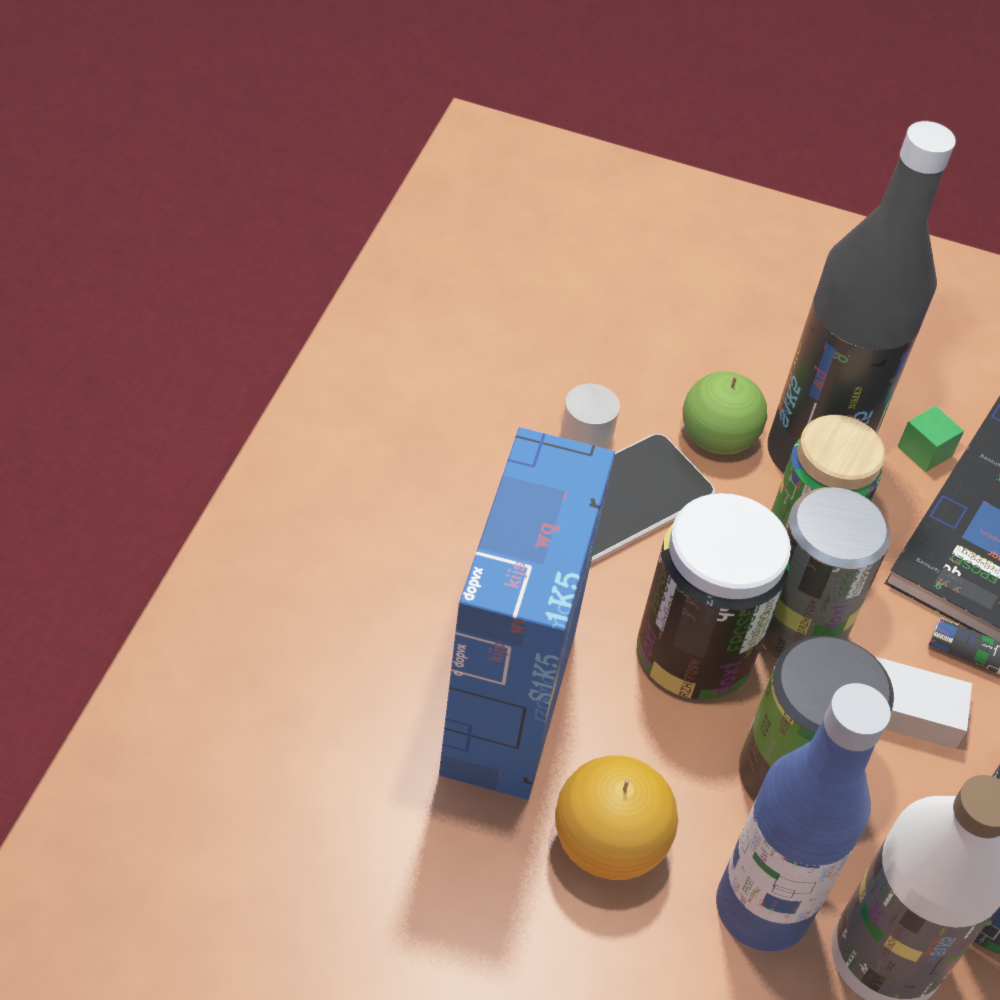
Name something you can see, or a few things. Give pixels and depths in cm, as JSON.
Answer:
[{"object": "cube", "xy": [930, 438], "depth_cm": 121.9}, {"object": "block", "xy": [928, 704], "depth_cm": 107.6}]

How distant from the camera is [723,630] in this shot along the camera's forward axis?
1021mm

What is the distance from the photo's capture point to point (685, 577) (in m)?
1.00

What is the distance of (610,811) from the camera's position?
957 mm

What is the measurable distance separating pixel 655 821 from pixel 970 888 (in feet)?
0.62

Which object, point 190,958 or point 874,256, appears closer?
point 190,958

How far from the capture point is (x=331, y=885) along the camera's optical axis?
98.4cm

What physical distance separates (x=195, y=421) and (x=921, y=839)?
1.54 m

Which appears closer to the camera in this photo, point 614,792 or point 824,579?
point 614,792

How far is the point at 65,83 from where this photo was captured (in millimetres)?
2668

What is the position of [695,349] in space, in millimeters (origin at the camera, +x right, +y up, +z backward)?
(157, 121, -1300)

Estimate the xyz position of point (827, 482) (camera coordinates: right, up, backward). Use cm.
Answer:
(22.3, 1.2, -110.4)

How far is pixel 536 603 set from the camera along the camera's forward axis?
35.09 inches

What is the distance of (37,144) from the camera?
8.421 ft

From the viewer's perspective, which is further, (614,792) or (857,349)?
(857,349)

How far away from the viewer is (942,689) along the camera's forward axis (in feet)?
3.56

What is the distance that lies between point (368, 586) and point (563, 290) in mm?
341

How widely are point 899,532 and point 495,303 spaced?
369 mm
